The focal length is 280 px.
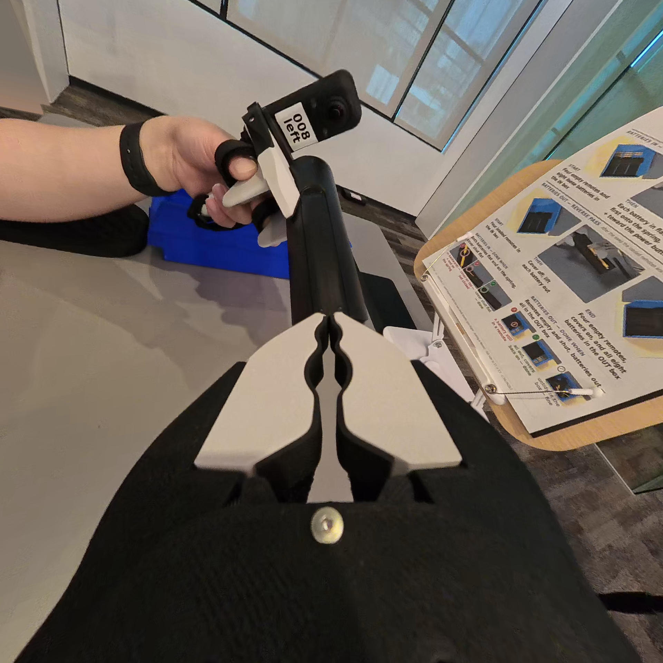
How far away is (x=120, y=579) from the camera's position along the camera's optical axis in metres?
0.044

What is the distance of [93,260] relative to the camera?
0.359 metres

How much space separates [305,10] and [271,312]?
2.778 m

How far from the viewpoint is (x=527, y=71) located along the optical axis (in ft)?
8.235

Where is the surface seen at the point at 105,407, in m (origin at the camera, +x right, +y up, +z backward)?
(-0.217, -0.073, -0.267)

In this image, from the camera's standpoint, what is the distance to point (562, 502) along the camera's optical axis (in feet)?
4.980

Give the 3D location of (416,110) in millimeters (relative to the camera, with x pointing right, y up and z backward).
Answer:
(824, 2133, -2683)

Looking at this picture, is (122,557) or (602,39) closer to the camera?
(122,557)

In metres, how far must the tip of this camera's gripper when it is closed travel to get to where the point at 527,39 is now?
3.764

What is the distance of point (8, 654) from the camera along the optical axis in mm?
168

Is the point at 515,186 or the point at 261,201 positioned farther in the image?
the point at 515,186

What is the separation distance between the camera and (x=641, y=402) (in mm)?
254

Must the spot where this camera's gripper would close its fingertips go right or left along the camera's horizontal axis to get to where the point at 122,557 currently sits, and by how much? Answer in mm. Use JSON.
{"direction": "left", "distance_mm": 36}

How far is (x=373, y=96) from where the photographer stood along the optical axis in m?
2.511

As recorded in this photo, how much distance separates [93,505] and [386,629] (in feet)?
0.946

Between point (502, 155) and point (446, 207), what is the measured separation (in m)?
0.667

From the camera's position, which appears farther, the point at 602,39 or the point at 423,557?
the point at 602,39

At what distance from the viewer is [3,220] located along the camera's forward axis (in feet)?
1.006

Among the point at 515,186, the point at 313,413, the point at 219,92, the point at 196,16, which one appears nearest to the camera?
the point at 313,413

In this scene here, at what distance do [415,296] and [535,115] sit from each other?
10.515 ft

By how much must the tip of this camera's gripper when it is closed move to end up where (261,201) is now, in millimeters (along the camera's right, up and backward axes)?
(-65, 117, -119)

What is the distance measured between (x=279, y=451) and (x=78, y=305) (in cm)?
37.5

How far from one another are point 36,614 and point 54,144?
0.378 metres

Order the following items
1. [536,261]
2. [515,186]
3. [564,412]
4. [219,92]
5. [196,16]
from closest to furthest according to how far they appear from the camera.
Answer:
[564,412]
[536,261]
[515,186]
[196,16]
[219,92]

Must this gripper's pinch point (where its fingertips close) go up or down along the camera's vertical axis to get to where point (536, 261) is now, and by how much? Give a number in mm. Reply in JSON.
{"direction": "up", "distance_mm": 81}

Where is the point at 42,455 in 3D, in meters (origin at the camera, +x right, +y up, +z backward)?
(-0.237, -0.102, -0.228)

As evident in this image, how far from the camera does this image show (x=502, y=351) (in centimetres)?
34.0
